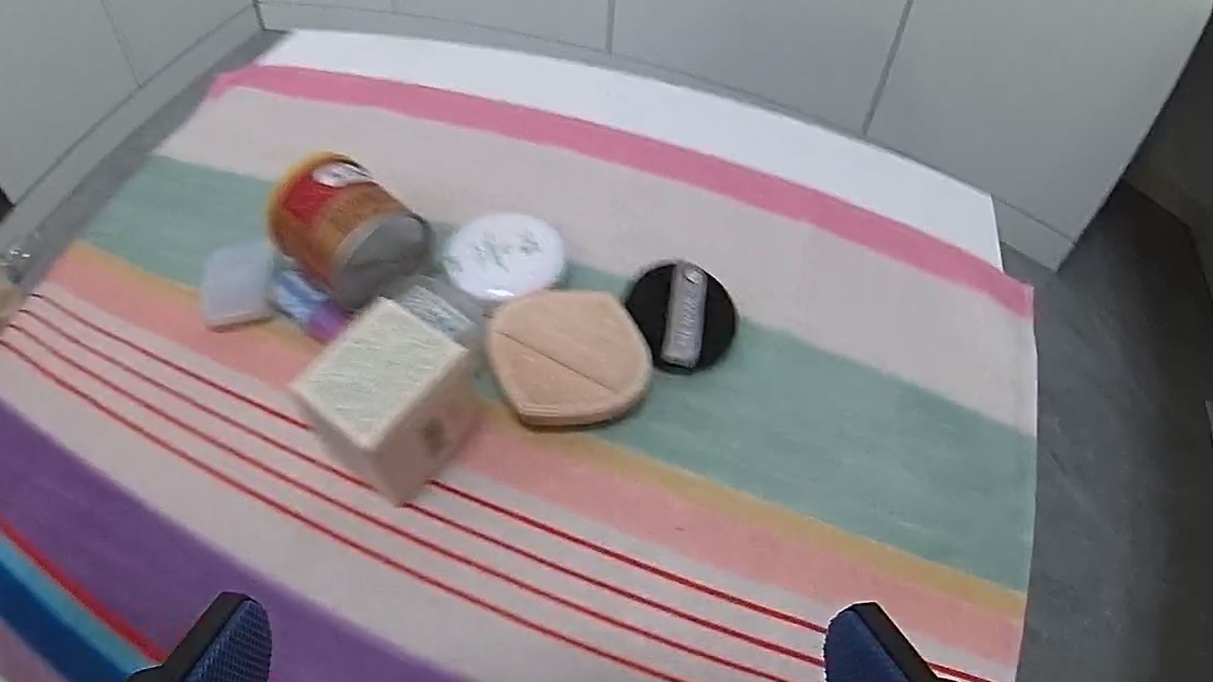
The physical width of the red-gold can comes out to 5.0 cm.
